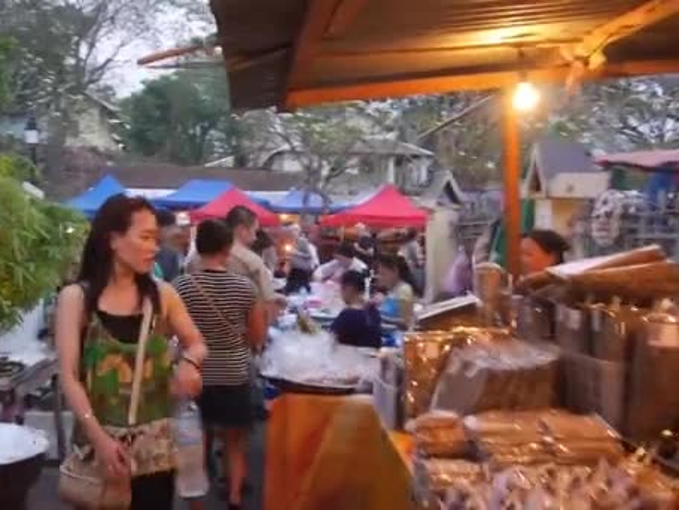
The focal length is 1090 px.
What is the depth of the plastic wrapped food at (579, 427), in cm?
246.7
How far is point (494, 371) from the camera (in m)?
2.787
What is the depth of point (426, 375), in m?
3.336
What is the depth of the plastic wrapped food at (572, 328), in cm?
280.1
